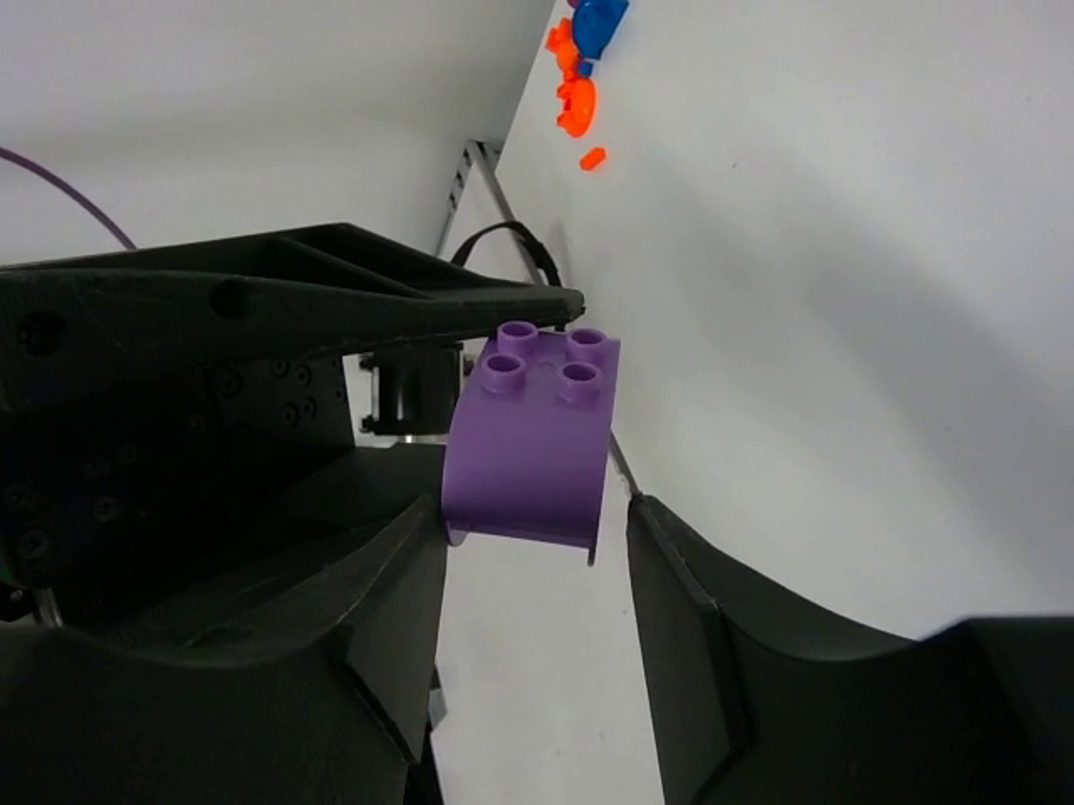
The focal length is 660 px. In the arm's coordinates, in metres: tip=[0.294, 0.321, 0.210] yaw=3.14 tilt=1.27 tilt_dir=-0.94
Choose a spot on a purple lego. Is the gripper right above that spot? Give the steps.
Purple lego: pixel (531, 426)
Where the gripper would land: (1041, 468)
Error right in the picture ≈ 0.016 m (measured in the arm's xy plane; from this camera angle, the point appears left of the landing spot)
Error up in the picture ≈ 0.018 m
Picture right, in the arm's axes = (cos(yaw), sin(yaw)) = (cos(3.14), sin(3.14)) = (-1.000, 0.002)
Picture up, in the arm's axes = (-sin(yaw), cos(yaw)) = (-0.002, -1.000)
Move = error right × picture right + error up × picture up = 0.016 × (-1.000, 0.002) + 0.018 × (-0.002, -1.000) = (-0.016, -0.018) m
Goal = tip + move = (0.294, 0.321) + (-0.016, -0.018) = (0.278, 0.303) m
Length of the move = √((-0.016)² + (-0.018)²) = 0.024 m
Lined up (within 0.02 m)? 0.024 ≥ 0.02, so no
